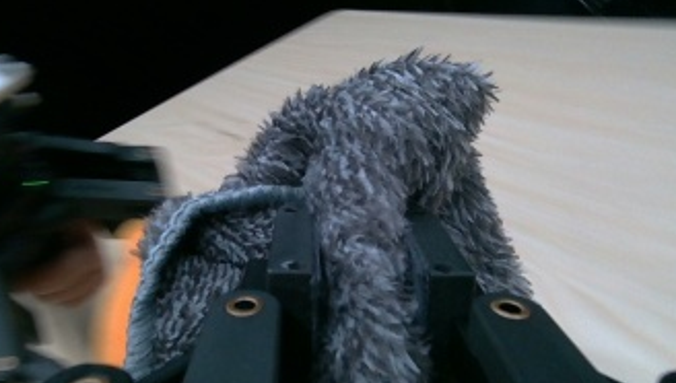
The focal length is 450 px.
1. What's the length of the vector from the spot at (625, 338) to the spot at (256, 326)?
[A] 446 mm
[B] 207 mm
[B]
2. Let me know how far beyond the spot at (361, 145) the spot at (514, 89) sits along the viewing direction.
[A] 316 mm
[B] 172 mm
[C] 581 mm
[A]
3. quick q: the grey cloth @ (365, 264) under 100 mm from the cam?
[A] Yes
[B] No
[A]
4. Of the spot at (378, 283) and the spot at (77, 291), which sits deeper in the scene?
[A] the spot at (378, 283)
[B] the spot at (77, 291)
[B]
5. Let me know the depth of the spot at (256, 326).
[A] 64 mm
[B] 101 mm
[A]
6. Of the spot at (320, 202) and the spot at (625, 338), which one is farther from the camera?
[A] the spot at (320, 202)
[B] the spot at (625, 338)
[B]
